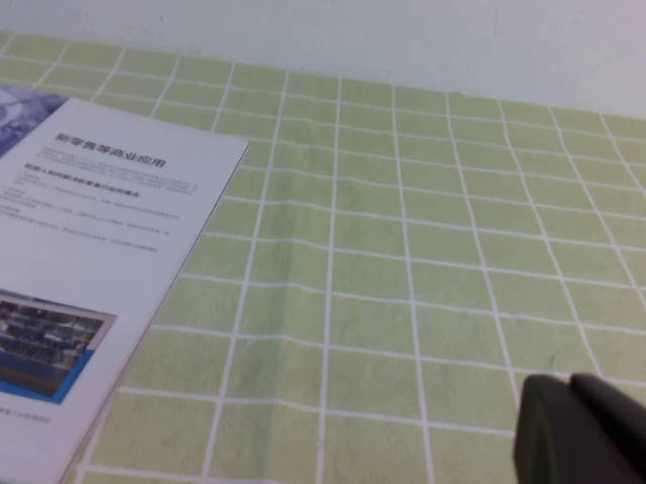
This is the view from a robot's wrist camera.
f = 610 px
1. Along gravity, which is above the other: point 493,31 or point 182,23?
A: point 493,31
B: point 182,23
A
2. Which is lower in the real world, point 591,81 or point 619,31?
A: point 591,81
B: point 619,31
A
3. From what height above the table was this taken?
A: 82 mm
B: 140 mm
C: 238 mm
C
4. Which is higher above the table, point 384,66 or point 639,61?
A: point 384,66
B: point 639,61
B
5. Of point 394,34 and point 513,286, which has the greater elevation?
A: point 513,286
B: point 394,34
B
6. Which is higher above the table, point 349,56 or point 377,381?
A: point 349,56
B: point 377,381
A
